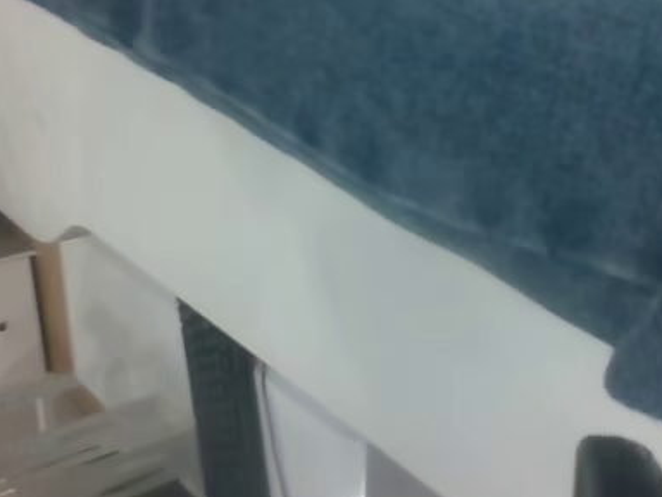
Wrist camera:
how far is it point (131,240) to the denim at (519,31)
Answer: 20.5 cm
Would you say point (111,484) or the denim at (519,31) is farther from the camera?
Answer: point (111,484)
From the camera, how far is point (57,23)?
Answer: 34.3 cm
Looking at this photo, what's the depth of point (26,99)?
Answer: 38.6 cm
